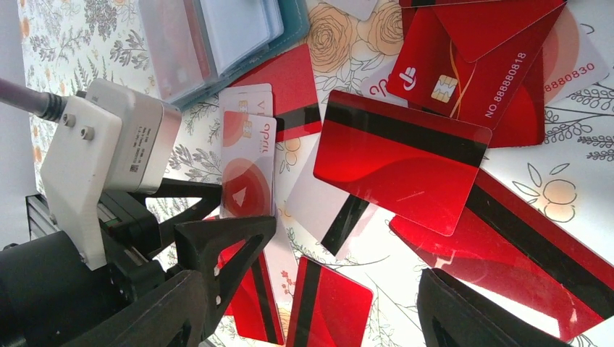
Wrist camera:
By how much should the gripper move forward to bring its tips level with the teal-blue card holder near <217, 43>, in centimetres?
around 15.6 centimetres

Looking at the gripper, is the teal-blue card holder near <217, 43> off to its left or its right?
left

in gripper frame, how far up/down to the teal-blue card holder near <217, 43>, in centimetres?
6.3 centimetres up

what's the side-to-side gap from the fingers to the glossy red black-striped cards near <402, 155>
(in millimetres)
44 millimetres to the right

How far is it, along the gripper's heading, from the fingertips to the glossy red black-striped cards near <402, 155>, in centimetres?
around 7.7 centimetres

